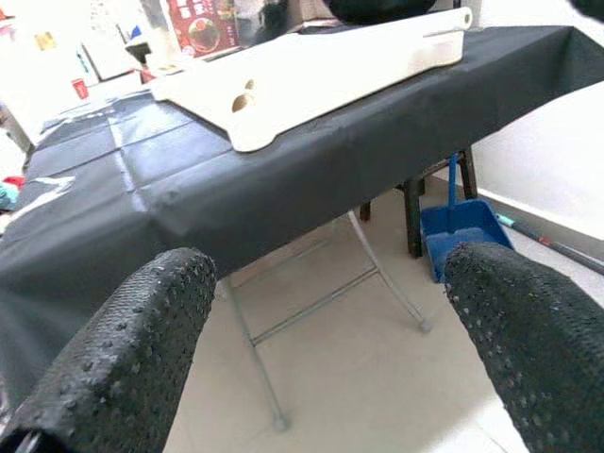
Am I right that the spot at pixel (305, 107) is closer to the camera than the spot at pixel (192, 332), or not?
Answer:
No.
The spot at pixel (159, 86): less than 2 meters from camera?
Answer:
Yes.
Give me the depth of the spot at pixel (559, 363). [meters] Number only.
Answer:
0.063
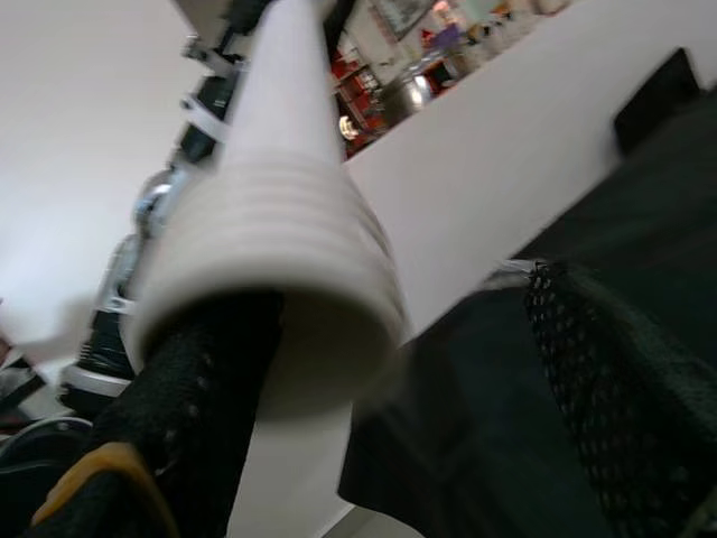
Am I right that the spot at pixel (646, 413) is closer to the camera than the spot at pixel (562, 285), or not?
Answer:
Yes.
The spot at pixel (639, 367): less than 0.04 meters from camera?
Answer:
No.
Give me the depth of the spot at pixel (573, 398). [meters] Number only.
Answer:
0.079
